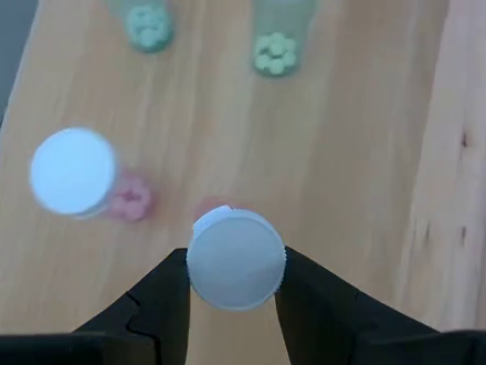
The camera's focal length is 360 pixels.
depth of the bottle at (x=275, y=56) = 16.1 centimeters
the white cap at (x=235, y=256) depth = 9.0 centimeters
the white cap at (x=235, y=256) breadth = 2.5 centimeters
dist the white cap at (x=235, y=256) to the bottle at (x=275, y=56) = 10.9 centimeters
